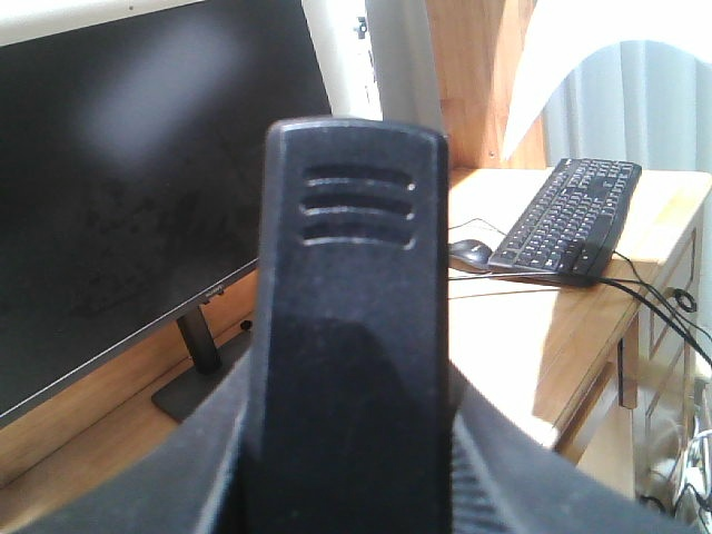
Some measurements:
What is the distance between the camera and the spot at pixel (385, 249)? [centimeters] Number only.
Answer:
8.6
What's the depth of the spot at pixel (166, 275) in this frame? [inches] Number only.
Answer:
24.5
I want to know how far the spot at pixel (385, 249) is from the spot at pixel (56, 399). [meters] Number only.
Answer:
0.774
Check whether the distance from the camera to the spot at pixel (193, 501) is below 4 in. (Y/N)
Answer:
Y
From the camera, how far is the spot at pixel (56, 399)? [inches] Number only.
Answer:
28.7
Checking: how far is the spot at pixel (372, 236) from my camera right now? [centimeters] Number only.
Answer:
8.7
